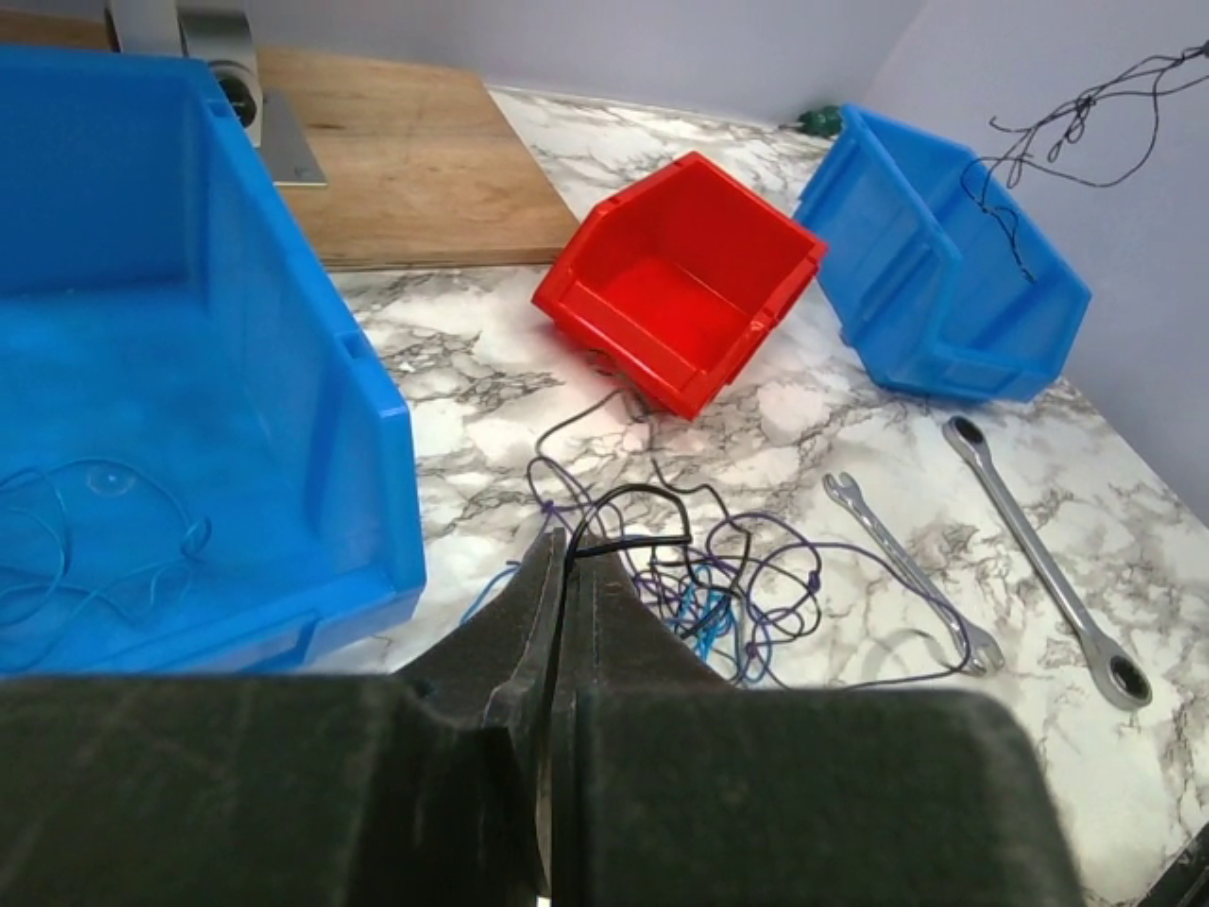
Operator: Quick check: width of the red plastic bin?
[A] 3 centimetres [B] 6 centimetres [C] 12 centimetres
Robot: [C]
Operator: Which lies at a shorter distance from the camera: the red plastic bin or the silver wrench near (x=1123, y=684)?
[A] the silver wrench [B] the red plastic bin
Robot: [A]
